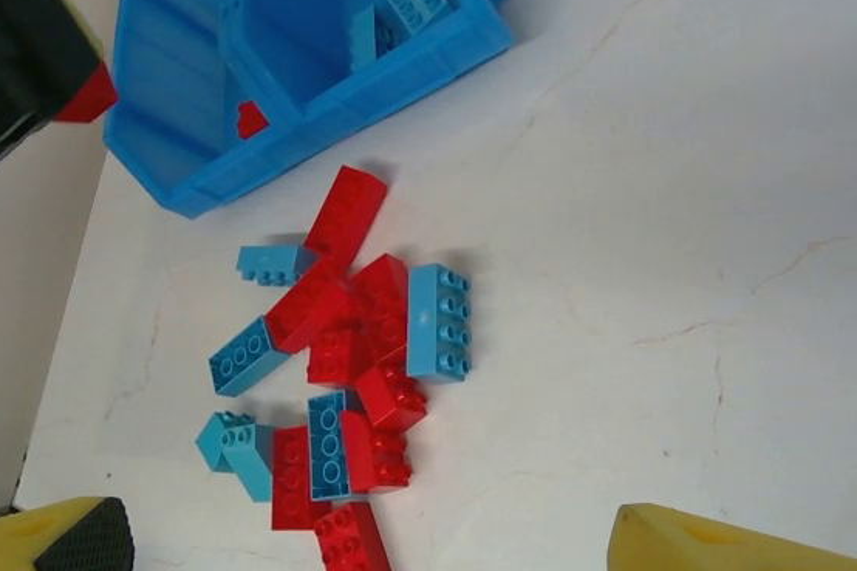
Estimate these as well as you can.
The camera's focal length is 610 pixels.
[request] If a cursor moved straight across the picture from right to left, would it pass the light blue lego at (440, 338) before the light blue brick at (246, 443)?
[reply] yes
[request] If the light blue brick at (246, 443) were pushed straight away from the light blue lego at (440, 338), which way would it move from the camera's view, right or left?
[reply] left
